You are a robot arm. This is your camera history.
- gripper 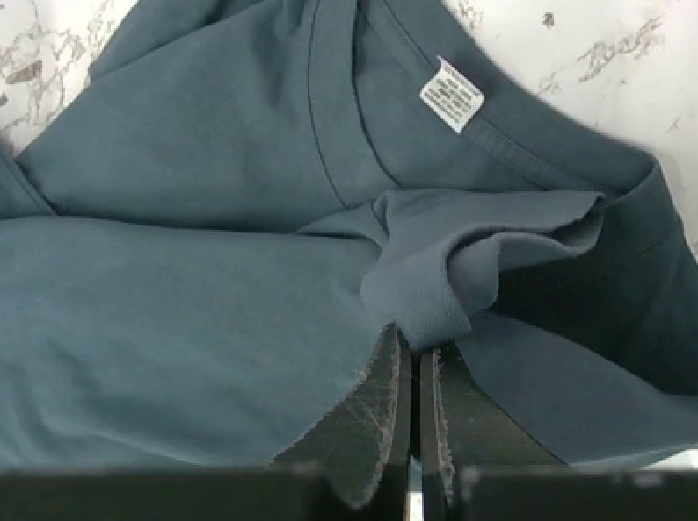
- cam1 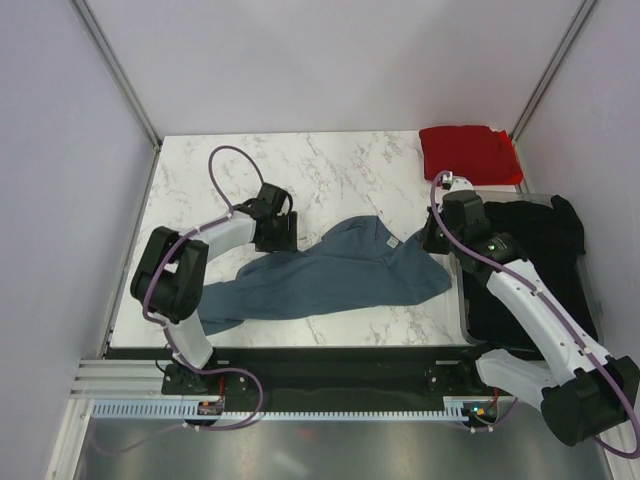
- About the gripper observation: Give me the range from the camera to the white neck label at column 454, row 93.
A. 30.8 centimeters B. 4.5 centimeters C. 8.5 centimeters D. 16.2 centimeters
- A. 30.8 centimeters
